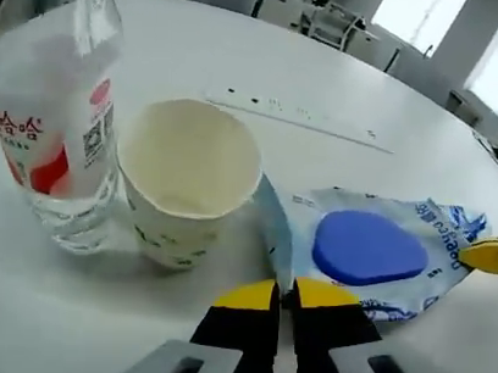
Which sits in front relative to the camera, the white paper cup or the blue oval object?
white paper cup
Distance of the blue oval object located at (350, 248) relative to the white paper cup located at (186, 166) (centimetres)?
12.6
